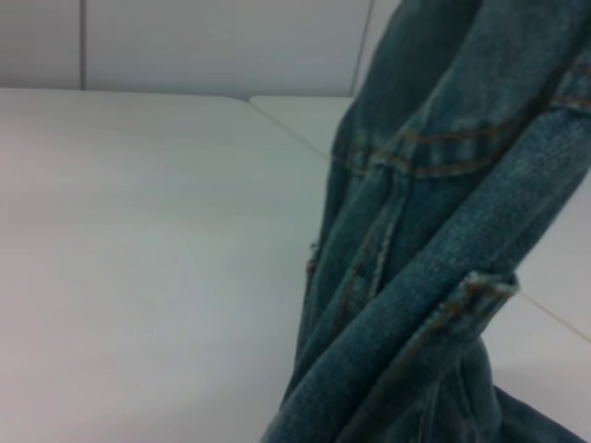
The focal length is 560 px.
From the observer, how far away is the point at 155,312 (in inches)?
12.65

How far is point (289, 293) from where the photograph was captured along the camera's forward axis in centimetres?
36.3

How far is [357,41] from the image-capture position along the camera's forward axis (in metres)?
0.816

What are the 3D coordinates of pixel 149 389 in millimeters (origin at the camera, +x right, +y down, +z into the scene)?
(-73, 80, 270)

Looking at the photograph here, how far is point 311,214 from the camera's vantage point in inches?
18.66

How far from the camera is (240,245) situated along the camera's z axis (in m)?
0.406

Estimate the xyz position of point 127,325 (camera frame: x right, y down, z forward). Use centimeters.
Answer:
(-9.5, 5.6, 30.7)

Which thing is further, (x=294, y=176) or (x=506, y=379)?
(x=294, y=176)

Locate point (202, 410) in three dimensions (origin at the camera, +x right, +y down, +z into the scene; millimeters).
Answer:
(-46, 88, 264)

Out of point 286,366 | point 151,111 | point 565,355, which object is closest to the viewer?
point 286,366

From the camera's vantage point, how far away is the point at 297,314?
1.130 ft

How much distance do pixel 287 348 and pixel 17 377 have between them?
0.135m

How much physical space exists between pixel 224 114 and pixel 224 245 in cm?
31.1

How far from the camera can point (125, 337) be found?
298 mm

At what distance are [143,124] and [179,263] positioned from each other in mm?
271

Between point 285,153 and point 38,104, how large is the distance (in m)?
0.258

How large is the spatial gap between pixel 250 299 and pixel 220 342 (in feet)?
0.152

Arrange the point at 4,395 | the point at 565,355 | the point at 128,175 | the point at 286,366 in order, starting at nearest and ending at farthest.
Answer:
the point at 4,395 → the point at 286,366 → the point at 565,355 → the point at 128,175

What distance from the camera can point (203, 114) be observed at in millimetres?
657

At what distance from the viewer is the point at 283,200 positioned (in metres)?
0.488

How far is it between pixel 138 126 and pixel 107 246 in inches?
9.49

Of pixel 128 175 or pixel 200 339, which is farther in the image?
pixel 128 175

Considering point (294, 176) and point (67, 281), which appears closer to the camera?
point (67, 281)
